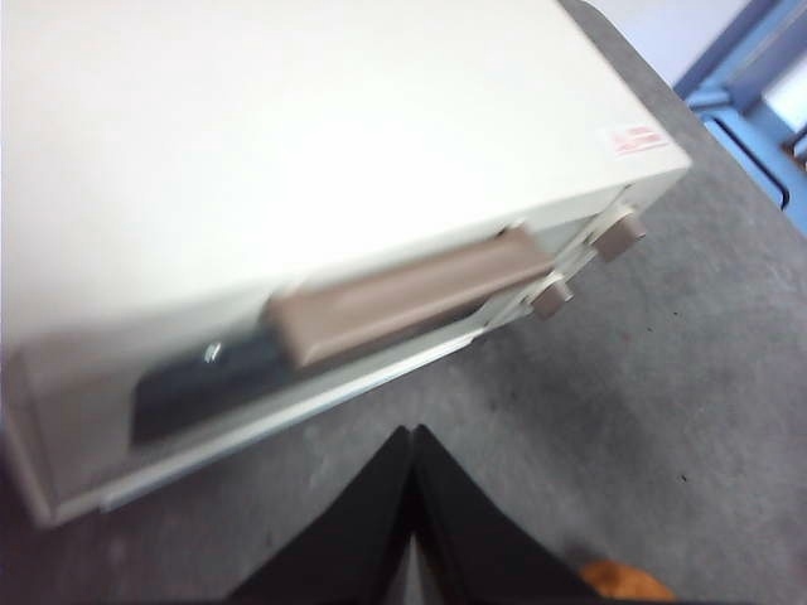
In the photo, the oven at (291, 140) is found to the left of the gripper.
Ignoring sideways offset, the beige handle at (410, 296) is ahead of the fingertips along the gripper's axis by 0.11 metres.
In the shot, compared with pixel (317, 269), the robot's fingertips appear lower.
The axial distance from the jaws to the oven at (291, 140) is 0.12 metres.
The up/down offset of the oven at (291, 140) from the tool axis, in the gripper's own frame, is 0.05 metres up.
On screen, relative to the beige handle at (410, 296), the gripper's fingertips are lower.
